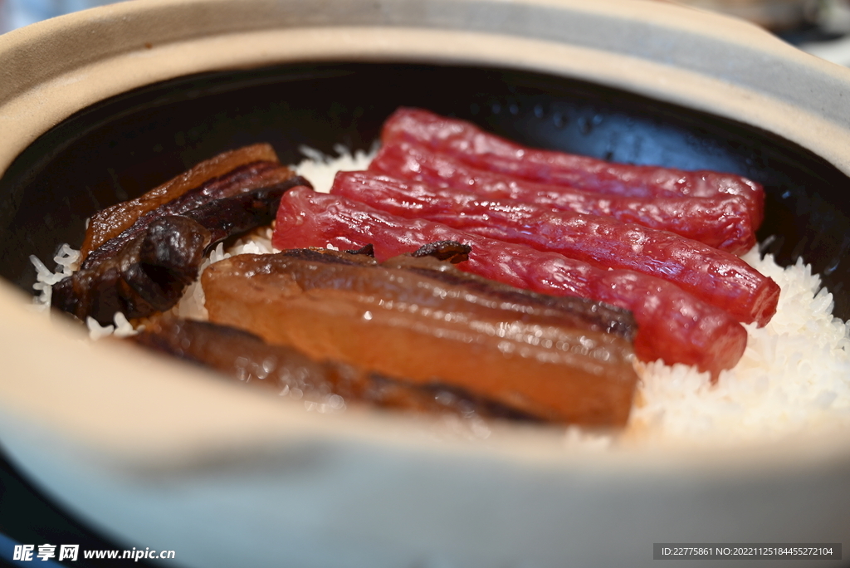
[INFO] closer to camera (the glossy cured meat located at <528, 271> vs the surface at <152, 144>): The glossy cured meat located at <528, 271>
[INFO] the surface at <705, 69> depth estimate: 251 mm
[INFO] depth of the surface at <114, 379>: 126 mm
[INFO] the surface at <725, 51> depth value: 247 mm
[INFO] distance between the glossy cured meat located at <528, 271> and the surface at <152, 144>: 125 mm
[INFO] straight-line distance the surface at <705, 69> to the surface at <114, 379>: 211 mm
